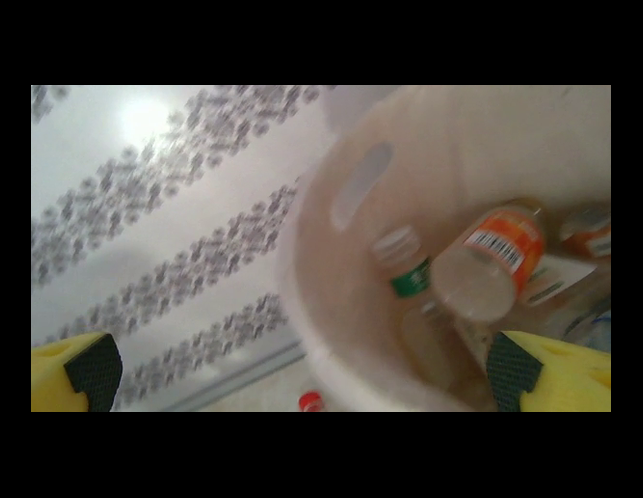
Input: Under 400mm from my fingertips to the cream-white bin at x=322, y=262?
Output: Yes.
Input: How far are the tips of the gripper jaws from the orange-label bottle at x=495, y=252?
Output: 212mm.
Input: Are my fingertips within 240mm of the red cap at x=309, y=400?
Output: No.
